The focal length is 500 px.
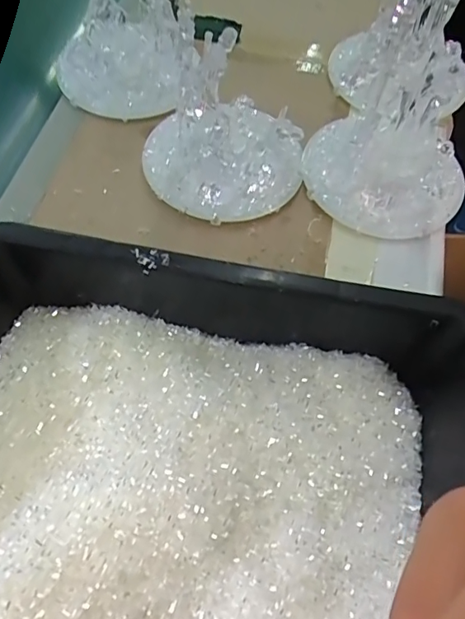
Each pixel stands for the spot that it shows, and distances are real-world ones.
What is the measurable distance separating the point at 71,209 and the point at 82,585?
268mm

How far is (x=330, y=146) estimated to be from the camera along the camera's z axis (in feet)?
1.342

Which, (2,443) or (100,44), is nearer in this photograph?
(2,443)

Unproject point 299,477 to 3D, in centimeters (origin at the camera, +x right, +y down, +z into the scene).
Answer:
(3.6, 9.1, 26.6)

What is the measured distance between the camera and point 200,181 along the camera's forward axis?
38.1 cm

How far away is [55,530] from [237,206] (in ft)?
0.830

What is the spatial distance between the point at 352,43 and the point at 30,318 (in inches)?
15.88

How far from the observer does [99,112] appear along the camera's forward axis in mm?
434

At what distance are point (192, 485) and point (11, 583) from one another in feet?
0.287

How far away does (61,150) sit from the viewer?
1.365ft

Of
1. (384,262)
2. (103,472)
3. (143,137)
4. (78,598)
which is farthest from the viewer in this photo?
(143,137)

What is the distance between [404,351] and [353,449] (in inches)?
2.41

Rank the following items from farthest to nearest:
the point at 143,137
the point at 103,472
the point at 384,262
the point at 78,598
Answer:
the point at 143,137 > the point at 384,262 > the point at 103,472 > the point at 78,598

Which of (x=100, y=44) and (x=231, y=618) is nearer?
(x=231, y=618)

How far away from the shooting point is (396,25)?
322 millimetres

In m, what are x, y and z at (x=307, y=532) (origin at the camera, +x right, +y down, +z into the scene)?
(0.039, 0.116, 0.258)

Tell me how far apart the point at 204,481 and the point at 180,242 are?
190mm

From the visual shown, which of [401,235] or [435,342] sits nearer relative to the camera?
[435,342]

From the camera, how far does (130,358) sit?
0.282 meters

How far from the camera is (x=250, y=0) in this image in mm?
627

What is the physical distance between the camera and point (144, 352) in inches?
11.21

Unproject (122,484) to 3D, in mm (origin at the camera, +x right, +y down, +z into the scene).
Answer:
(-53, 85, 239)

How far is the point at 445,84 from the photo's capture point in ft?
1.160
